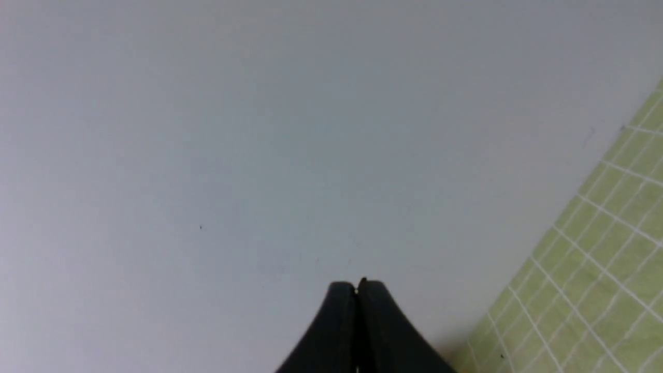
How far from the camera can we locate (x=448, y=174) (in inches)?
23.42

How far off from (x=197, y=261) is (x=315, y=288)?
17.0 cm

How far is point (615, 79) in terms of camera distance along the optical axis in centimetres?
54.8

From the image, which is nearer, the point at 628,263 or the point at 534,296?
the point at 628,263

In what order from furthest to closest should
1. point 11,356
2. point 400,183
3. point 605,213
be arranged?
point 11,356 → point 400,183 → point 605,213

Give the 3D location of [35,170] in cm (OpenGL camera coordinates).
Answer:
(-41.2, 3.3, -63.5)

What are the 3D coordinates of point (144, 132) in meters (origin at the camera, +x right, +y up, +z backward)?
(-0.254, 0.081, -0.608)

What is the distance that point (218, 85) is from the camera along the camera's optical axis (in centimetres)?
58.5

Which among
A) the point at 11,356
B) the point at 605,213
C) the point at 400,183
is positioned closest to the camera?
the point at 605,213

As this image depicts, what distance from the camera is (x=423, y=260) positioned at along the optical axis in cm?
63.2

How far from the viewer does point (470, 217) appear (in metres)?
0.609

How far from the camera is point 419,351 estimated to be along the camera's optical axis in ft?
0.269

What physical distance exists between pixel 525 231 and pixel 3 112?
69.0 cm

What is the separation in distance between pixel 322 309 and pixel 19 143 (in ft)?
2.223

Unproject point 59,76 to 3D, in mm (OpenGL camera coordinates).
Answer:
(-351, 148, -587)

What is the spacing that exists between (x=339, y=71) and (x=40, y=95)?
1.248 feet

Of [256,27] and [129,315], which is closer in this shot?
[256,27]

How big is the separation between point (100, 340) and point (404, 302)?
1.507 ft

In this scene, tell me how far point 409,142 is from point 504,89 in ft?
0.414

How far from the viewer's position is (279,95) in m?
0.582

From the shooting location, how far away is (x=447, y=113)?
1.881ft

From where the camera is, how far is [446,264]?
63.1 cm

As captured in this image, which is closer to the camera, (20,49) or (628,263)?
(628,263)
